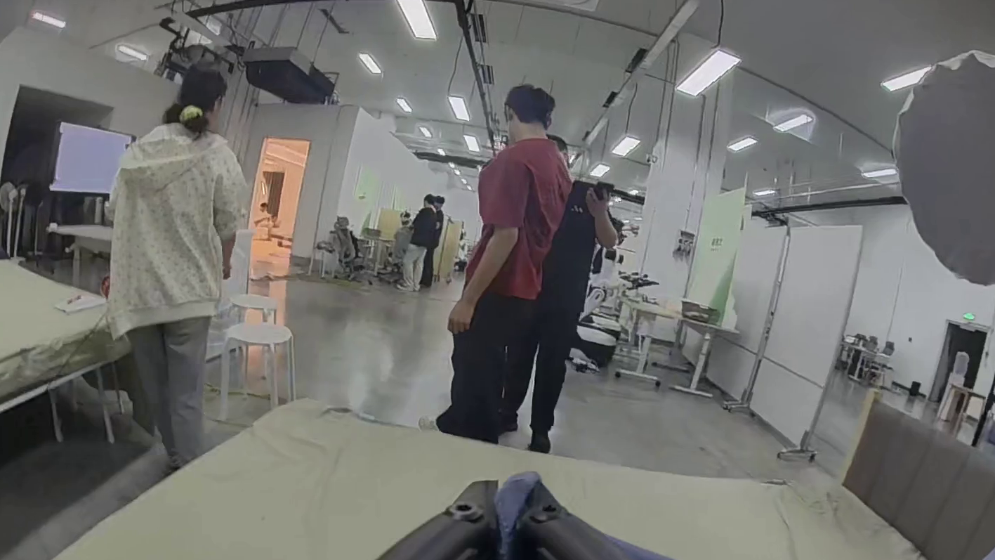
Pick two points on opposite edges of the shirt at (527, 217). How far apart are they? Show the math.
True size ≈ 29.1 cm
Endpoints: (479, 206), (558, 225)
Apparent size = √((558 - 479)² + (225 - 206)²) = 81 px
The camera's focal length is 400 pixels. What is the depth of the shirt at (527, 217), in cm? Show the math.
Depth = focal length · true size / apparent size = 400 · 29.1 / 81 = 143.7 cm
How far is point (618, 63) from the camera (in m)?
6.410
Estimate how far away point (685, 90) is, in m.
4.194
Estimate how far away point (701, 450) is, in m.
2.426
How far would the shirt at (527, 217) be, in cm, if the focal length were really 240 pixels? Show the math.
Depth = focal length · true size / apparent size = 240 · 29.1 / 81 = 86.2 cm
